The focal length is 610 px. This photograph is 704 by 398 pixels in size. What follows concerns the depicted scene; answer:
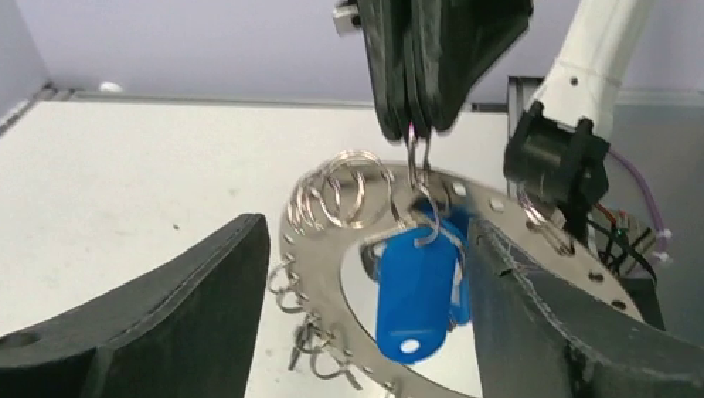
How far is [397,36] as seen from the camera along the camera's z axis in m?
0.16

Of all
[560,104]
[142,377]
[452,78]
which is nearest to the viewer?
[142,377]

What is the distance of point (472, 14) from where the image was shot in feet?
0.60

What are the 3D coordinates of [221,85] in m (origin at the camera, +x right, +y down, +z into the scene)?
(-0.200, -0.176, 0.952)

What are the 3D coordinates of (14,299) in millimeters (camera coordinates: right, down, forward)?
(-341, 101, 646)

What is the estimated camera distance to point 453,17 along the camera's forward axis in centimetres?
16.2

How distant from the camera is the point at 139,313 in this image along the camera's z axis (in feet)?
0.29

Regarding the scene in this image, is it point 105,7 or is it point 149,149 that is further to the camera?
point 105,7

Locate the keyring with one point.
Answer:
[316, 288]

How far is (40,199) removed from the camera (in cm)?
76.9

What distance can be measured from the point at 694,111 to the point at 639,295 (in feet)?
1.13

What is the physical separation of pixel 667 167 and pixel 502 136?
0.647 feet

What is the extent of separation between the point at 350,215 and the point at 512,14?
0.297 ft

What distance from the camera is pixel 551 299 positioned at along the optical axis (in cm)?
9.2

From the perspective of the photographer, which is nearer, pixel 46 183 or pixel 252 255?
pixel 252 255

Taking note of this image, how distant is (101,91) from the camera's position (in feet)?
3.24

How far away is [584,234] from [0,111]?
0.84 m

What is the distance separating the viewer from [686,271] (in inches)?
22.61
